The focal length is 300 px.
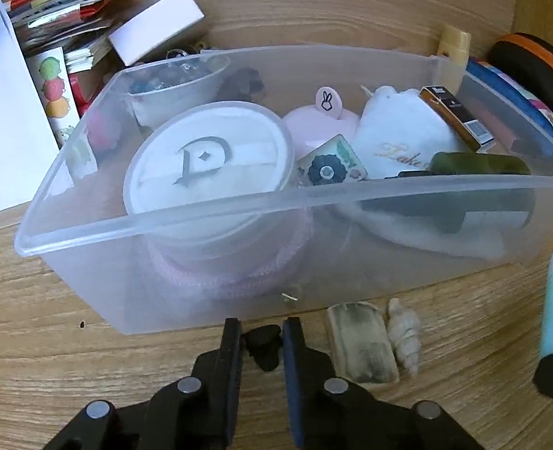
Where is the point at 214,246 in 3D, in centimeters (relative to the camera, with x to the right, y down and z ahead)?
(-1.8, 0.6, 8.5)

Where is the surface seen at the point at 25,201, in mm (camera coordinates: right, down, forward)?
(-209, -25, 189)

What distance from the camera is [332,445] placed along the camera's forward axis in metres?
0.060

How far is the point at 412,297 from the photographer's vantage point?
13.8cm

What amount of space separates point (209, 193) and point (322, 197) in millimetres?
38

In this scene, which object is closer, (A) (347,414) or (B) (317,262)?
(A) (347,414)

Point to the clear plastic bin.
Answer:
(186, 223)

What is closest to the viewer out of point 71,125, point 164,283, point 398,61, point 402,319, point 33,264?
point 164,283

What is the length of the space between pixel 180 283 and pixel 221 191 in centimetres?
3.4

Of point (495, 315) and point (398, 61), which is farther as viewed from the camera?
point (398, 61)

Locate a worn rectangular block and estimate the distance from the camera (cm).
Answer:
[363, 349], 11.1 cm

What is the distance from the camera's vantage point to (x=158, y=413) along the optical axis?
2.37 inches

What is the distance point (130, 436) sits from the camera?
56 mm

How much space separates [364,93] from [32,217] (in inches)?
8.98

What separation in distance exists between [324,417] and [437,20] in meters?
0.416

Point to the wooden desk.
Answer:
(19, 376)

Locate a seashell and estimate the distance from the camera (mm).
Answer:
(405, 335), 113 mm

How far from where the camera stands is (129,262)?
0.082 meters

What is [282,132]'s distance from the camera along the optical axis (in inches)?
4.17

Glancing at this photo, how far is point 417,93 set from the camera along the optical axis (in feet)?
0.494

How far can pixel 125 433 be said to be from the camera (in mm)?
56
